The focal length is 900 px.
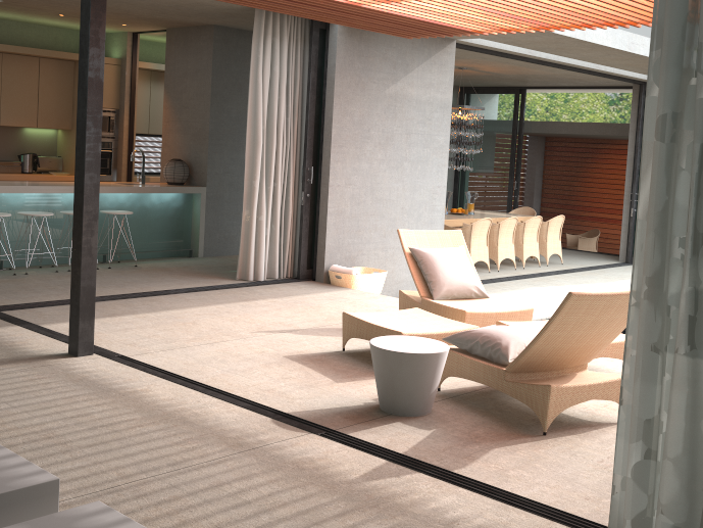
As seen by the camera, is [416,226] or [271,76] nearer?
[271,76]

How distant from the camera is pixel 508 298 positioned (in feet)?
38.4

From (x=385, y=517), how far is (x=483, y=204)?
15983 millimetres

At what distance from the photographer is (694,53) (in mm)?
3146

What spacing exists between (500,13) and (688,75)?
5.00 m

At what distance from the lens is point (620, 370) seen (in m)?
6.79

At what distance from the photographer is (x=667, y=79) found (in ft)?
10.2

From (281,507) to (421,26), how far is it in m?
6.16

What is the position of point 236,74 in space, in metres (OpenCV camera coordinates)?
(-1.49, -2.46, 11.54)

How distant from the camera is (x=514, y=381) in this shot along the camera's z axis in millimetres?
5314

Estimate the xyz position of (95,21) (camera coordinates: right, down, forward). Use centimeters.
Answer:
(-169, -160, 585)

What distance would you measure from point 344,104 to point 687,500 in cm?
743

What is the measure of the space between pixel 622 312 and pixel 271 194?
17.5ft

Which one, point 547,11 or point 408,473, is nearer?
point 408,473

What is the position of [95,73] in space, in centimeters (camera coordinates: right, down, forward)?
(-170, -127, 591)

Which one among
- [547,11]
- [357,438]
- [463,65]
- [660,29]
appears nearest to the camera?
[660,29]

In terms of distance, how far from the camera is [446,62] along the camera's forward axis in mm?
11265

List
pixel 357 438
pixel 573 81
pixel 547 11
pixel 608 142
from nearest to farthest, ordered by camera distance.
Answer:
pixel 357 438, pixel 547 11, pixel 573 81, pixel 608 142

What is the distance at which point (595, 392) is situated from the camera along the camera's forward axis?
5248 millimetres

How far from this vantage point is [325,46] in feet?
32.5

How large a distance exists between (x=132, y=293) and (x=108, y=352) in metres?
2.41

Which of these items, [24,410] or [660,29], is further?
[24,410]

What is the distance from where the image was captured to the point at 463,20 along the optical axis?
842 centimetres
